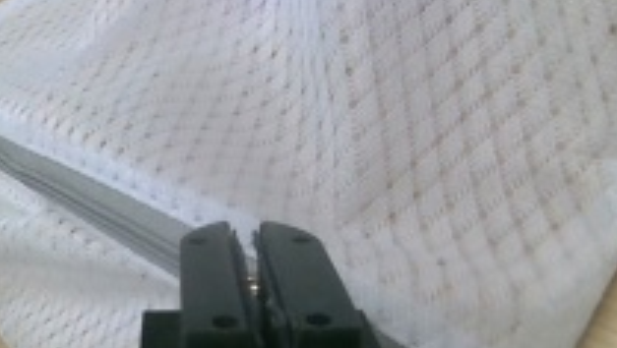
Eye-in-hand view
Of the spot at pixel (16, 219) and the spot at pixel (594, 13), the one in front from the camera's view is the spot at pixel (594, 13).
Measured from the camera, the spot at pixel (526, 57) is 16.1cm away.
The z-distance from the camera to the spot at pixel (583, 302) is 13.1cm.
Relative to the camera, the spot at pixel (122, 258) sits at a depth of 17.4cm.
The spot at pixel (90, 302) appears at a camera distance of 18.7cm.
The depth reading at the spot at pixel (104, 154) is 18.2cm.
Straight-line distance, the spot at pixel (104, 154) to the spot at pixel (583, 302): 12.6cm.
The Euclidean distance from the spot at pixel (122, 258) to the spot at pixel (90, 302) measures 2.5cm.
